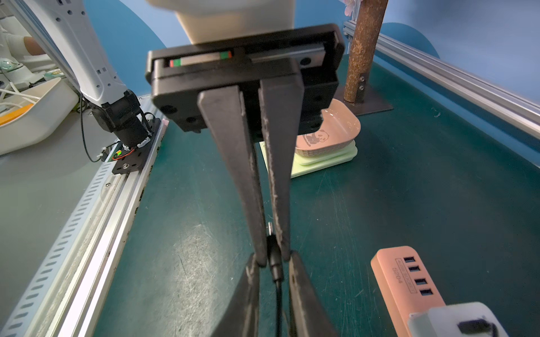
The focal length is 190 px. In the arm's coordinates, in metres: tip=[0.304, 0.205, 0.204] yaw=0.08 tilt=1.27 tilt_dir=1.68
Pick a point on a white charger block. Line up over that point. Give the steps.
White charger block: pixel (434, 323)
Spot straight below the gripper: (270, 266)
Gap right in the picture ~ 0.124 m
Gap up in the picture ~ -0.007 m
Picture right, in the arm's axes = (cos(yaw), sin(yaw)) = (cos(0.08), sin(0.08)) = (0.997, 0.080)
Picture up, in the arm's axes = (-sin(yaw), cos(yaw)) = (-0.080, 0.997)
Move = gap right * picture right + gap up * picture up = 0.124 * (0.997, 0.080) + (-0.007) * (-0.080, 0.997) = (0.124, 0.003) m
Target = tip + move = (0.304, 0.205) + (0.124, 0.003) = (0.428, 0.208) m
Distance to move = sqrt(0.124**2 + 0.003**2) = 0.124 m
Lined up before the move (within 0.02 m)? 0.124 >= 0.02, so no
